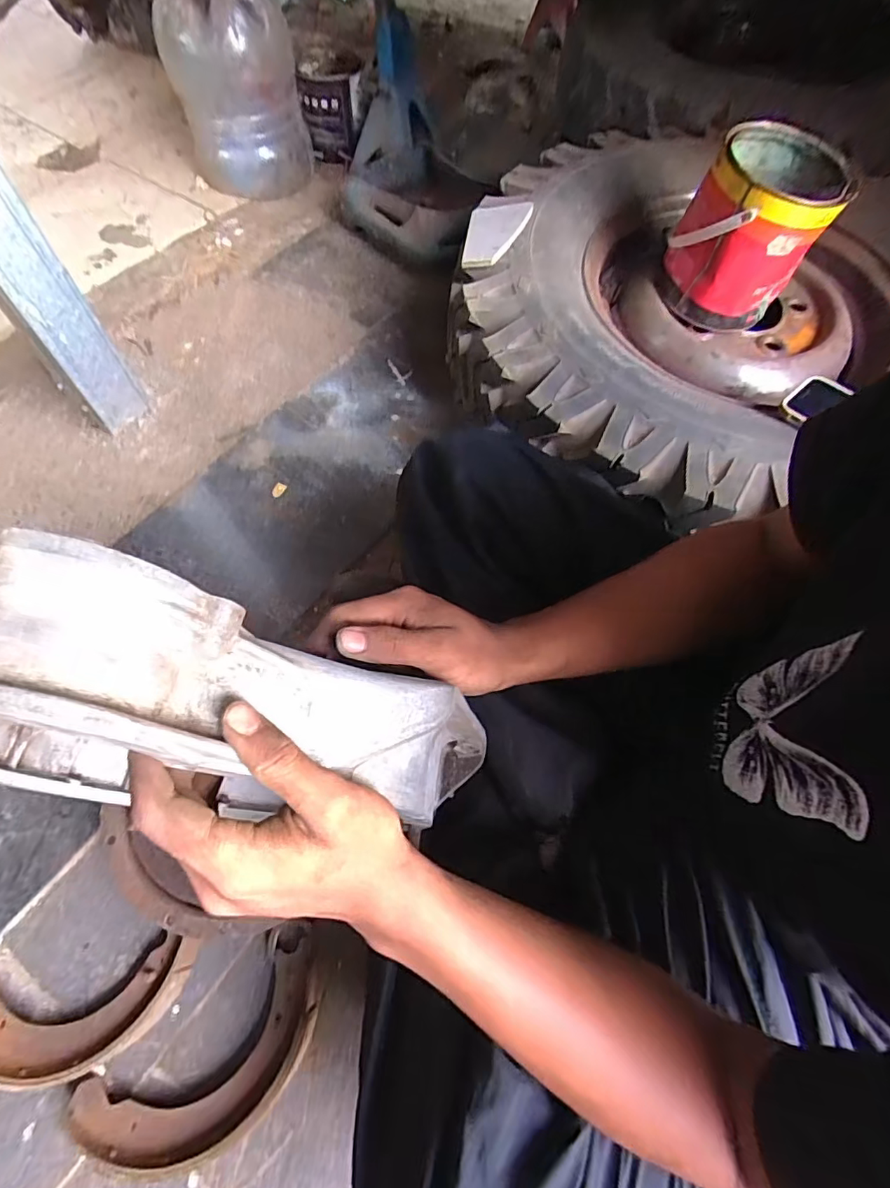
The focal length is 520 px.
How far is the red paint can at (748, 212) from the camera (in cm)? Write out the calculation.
Edges: (814, 134), (696, 328)
True span ≈ 27.6 cm
Apparent span = √((814 − 696)² + (328 − 134)²) = 227 px
Distance = focal length × true span / apparent span = 520 × 27.6 / 227 = 63.2 cm
